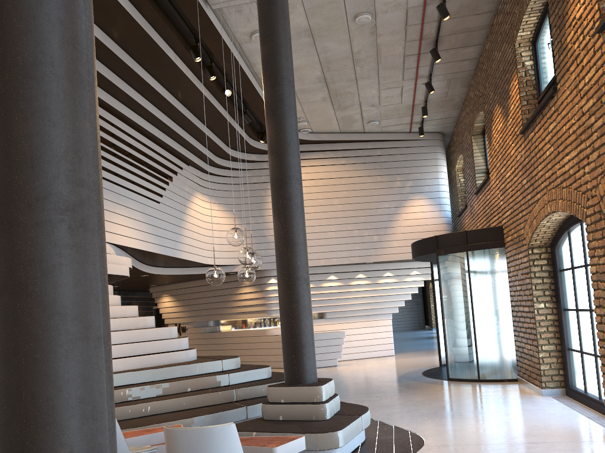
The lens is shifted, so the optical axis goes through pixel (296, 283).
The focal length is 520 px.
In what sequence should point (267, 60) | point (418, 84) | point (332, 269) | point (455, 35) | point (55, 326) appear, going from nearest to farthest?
point (55, 326)
point (267, 60)
point (455, 35)
point (418, 84)
point (332, 269)

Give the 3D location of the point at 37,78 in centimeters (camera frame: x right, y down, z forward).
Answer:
(-76, -61, 154)

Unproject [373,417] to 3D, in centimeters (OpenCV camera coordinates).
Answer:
(105, 184, 711)

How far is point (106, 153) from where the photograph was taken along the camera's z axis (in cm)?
869

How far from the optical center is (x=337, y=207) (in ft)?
46.0

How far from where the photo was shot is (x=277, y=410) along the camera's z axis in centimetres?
565

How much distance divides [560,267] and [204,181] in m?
8.73

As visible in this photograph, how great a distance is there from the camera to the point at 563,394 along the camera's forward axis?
7.63 meters

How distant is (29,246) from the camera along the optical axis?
1497 millimetres

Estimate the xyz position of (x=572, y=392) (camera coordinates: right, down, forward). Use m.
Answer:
(3.89, 1.55, 7.35)

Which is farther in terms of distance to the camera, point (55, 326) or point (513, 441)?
point (513, 441)

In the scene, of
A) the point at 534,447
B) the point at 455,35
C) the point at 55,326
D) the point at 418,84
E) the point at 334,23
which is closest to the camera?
the point at 55,326

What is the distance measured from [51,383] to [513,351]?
354 inches

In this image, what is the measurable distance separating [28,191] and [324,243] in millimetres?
12544

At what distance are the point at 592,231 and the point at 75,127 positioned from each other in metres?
5.29

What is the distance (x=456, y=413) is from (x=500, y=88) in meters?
5.38

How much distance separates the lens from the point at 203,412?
21.0 feet

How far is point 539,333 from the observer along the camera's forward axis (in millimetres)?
7753

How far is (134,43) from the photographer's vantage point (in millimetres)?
7925

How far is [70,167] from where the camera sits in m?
1.58

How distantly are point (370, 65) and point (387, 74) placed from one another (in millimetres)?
575

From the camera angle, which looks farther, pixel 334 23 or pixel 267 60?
pixel 334 23
